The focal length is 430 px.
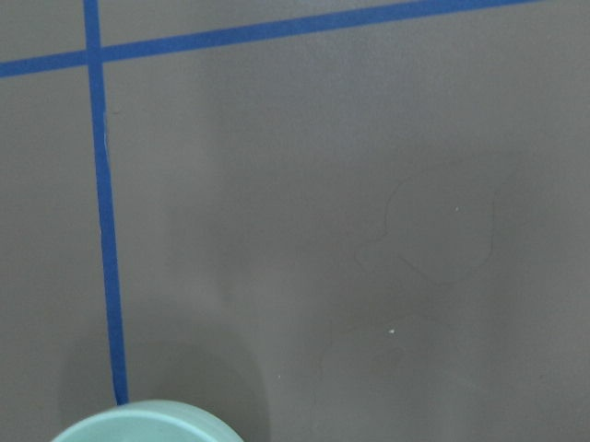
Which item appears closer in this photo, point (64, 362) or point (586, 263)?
point (586, 263)

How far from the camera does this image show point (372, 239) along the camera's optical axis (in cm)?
24.5

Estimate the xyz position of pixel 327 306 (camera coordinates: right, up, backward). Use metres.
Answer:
(0.019, -0.051, -0.248)

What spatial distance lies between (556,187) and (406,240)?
86 mm

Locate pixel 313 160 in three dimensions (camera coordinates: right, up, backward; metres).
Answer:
(0.011, 0.034, -0.249)

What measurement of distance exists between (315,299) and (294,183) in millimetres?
69

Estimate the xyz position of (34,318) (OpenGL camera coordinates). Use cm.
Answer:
(-16.7, -6.3, -27.1)

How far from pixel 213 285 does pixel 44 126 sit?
0.489ft

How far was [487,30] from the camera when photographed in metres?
0.24

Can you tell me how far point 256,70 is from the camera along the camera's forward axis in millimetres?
253

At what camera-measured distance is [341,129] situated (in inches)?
9.72

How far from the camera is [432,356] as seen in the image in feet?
0.79

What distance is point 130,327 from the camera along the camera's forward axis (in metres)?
0.26

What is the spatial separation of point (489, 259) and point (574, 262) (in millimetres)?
45

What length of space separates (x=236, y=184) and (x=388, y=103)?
100 mm

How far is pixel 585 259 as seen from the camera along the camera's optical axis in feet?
0.76

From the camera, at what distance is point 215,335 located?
0.26m

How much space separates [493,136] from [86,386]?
0.29m

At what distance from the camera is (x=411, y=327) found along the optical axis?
242mm

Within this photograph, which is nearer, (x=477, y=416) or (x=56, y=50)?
(x=477, y=416)

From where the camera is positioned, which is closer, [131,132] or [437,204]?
[437,204]
